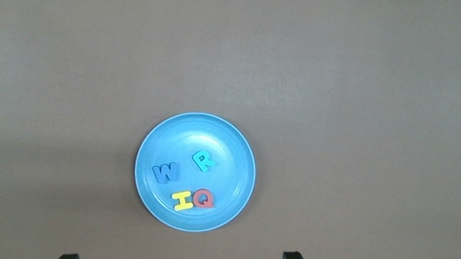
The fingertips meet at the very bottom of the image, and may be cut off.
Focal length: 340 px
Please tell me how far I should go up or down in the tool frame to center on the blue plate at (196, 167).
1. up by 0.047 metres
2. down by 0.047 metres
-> 2
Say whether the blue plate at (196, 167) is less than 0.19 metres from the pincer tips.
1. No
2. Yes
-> 1
